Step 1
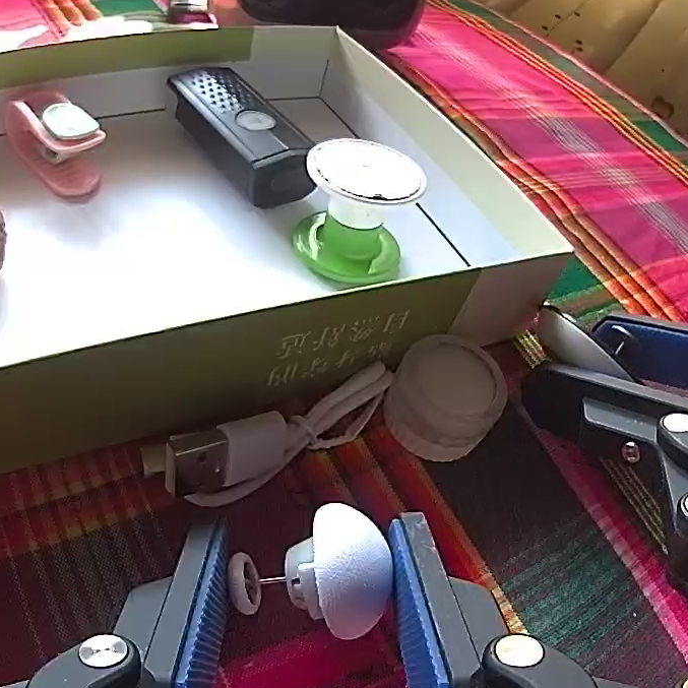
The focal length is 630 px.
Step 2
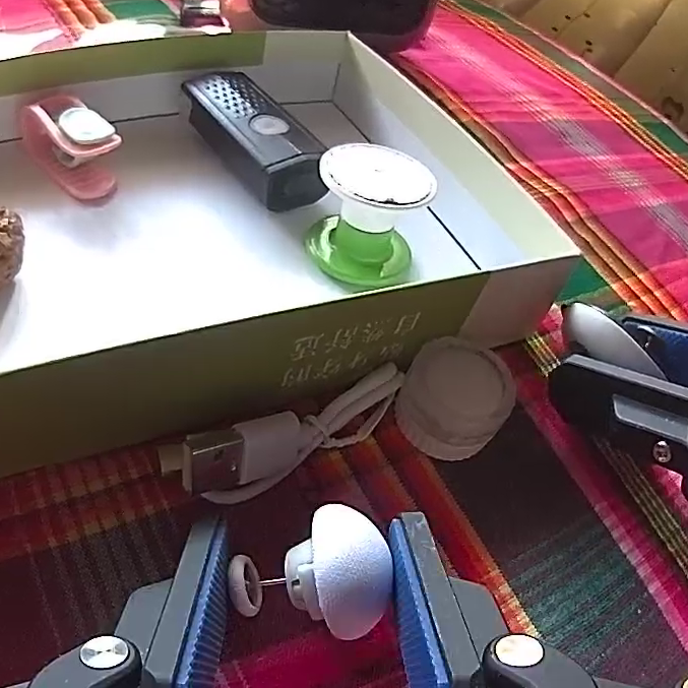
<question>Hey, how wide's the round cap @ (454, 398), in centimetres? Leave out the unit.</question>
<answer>2.7</answer>
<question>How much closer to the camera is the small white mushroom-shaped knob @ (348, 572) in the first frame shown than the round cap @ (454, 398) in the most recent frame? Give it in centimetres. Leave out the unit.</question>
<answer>4.3</answer>
